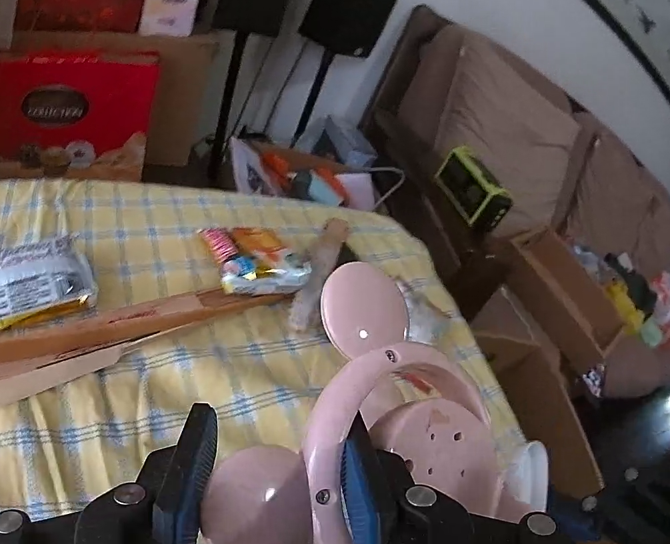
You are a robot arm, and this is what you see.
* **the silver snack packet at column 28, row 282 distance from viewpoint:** 22.1cm
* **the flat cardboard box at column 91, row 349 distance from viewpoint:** 22.3cm
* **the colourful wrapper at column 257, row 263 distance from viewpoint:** 30.6cm
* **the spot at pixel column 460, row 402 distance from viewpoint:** 13.6cm
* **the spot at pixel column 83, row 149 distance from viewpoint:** 57.1cm
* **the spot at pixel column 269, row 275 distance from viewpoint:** 30.3cm
